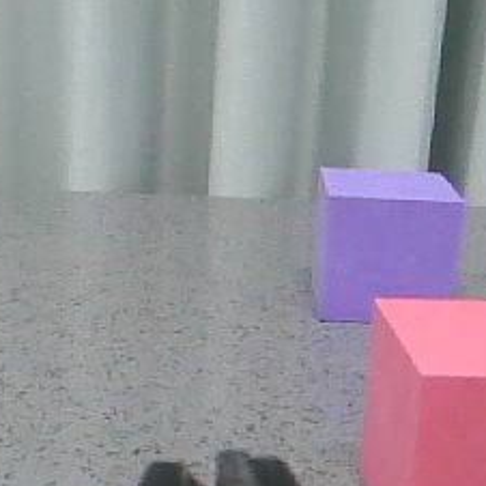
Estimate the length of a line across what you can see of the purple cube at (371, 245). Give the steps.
Real span: about 6.5 cm
Edges: (317, 244), (461, 249)
Apparent span = sqrt((461 - 317)^2 + (249 - 244)^2) = 144 px
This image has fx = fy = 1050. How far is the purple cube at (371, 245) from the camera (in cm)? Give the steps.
Depth = focal length * real span / apparent span = 1050 * 6.5 / 144 = 47.4 cm
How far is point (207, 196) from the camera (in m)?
0.713
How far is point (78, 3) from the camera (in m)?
0.671
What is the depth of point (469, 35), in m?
0.709
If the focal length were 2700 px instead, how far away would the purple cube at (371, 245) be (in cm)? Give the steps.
Depth = focal length * real span / apparent span = 2700 * 6.5 / 144 = 121.9 cm
